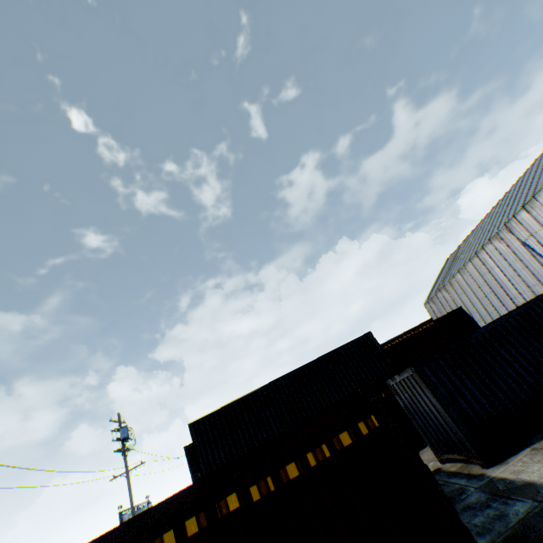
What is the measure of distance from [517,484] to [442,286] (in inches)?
1777

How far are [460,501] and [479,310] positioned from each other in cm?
4039

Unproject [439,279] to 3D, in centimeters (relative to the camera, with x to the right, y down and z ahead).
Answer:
(3132, 151, 5075)

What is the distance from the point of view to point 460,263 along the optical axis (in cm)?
4169

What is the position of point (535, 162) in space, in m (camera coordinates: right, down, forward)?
(34.37, -14.18, 35.31)

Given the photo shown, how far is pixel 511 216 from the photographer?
3159cm

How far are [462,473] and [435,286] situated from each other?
160ft

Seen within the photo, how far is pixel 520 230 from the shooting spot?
3073 centimetres

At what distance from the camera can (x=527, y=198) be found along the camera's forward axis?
30047 millimetres

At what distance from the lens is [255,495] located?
12.2 ft

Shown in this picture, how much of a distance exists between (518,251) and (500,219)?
18.9 ft

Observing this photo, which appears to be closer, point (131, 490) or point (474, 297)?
point (131, 490)

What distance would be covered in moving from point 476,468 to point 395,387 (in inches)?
124

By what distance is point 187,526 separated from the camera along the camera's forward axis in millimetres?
3559

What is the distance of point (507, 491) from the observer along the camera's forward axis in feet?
19.4

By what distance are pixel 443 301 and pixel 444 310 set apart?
148cm

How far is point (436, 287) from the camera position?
160 feet

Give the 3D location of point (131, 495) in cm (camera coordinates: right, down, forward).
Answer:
(-903, 1437, 1745)

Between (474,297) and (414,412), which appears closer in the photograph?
(414,412)

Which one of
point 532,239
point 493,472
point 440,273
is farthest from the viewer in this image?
point 440,273

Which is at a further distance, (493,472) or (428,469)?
(493,472)

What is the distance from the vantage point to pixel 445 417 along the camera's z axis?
825 centimetres

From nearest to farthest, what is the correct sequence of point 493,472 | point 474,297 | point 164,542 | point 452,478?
point 164,542 → point 493,472 → point 452,478 → point 474,297
